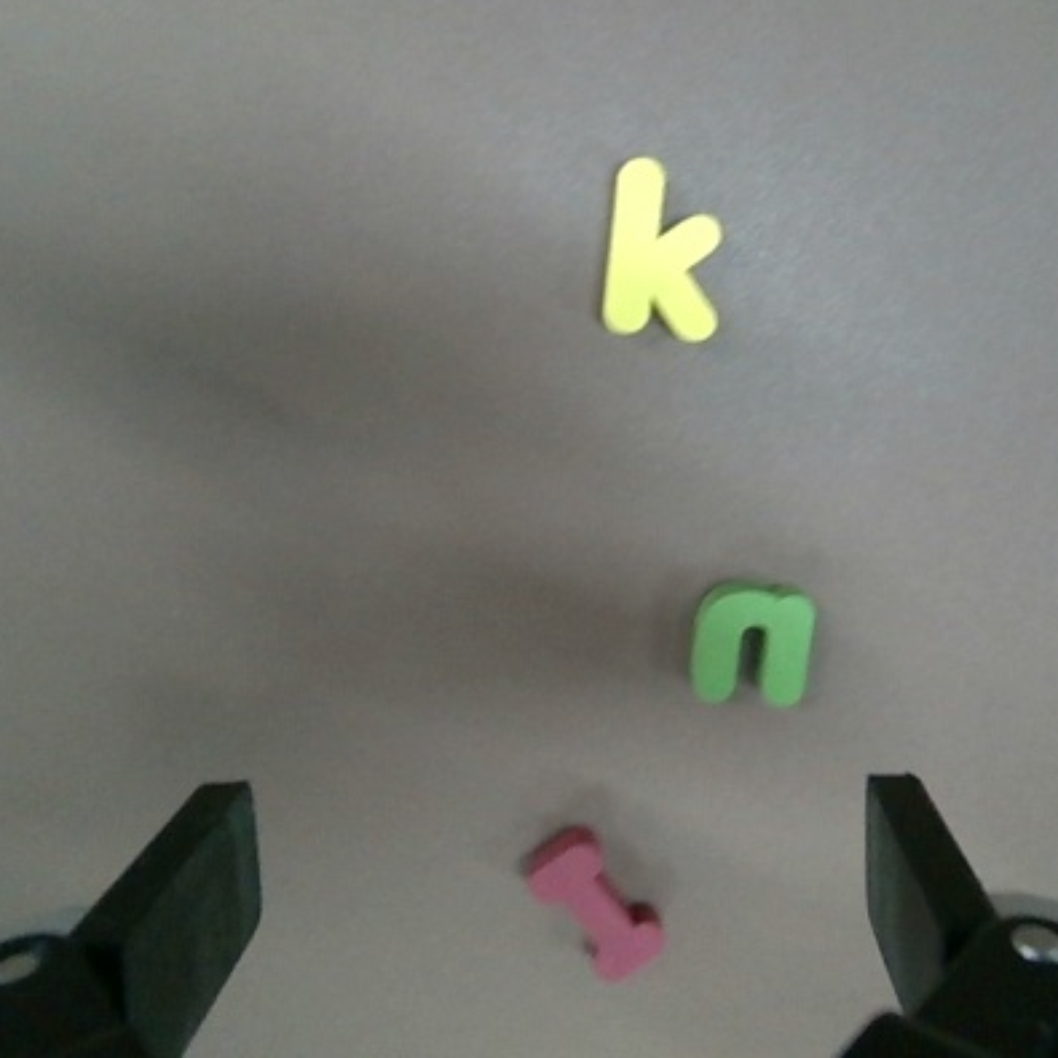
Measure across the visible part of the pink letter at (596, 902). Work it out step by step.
True size ~ 3.4 cm
Edge pixels: (545, 838), (644, 962)
Size in pixels = sqrt((644 - 545)**2 + (962 - 838)**2) = 159 px
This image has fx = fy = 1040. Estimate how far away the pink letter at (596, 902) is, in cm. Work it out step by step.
Distance from the camera = focal length * true size / size in pixels = 1040 * 3.4 / 159 = 22.2 cm
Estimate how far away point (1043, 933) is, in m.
0.104
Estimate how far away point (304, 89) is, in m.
0.198
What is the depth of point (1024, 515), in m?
0.221
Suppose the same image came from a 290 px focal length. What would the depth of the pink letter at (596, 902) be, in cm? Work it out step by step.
Distance from the camera = focal length * true size / size in pixels = 290 * 3.4 / 159 = 6.2 cm
